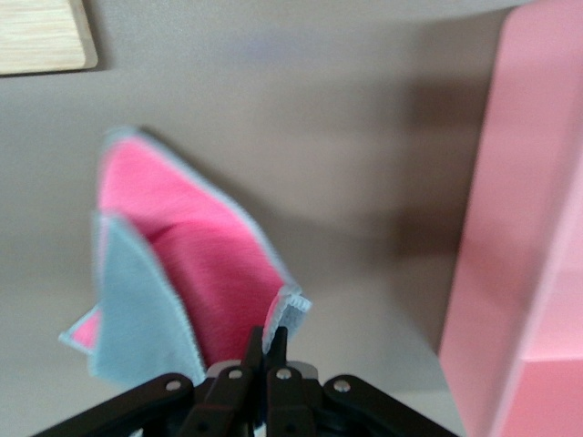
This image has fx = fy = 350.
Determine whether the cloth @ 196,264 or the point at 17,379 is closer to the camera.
The cloth @ 196,264
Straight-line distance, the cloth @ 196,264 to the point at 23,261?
Approximately 153 millimeters
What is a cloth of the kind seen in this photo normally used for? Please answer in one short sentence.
It is normally used for wiping or cleaning surfaces.
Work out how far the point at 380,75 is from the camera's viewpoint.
Approximately 228 millimeters
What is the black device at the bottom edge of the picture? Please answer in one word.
Gripper
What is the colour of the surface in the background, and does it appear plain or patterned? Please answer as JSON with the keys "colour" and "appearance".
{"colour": "grey", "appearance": "plain"}
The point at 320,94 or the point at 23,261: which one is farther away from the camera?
The point at 23,261
